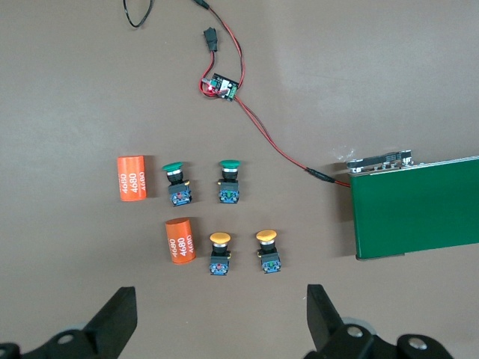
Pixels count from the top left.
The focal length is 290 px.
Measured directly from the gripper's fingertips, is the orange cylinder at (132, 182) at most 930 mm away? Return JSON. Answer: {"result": true}
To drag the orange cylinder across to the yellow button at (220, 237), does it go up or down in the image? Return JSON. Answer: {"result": "down"}
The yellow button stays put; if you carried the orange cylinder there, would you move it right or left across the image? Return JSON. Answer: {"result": "right"}
